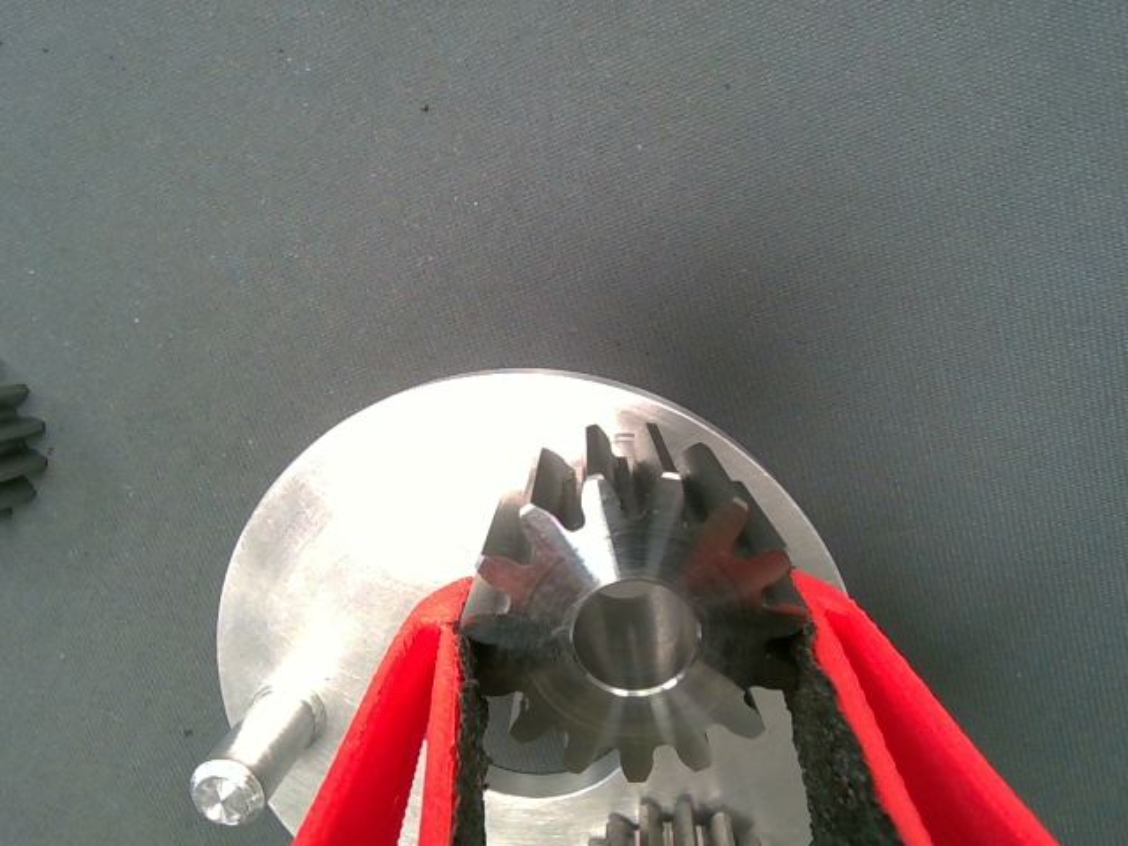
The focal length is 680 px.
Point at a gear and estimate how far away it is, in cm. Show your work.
Position in the image: (644, 580)
Endpoints: (481, 557), (778, 650)
Size in the image = √((778 − 481)² + (650 − 557)²) = 311 px
Physical size ≈ 3.8 cm
Depth = focal length × physical size / size in the image = 680 × 3.8 / 311 = 8.3 cm
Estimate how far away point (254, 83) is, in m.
0.13
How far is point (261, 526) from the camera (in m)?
0.14
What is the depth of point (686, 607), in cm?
8.0
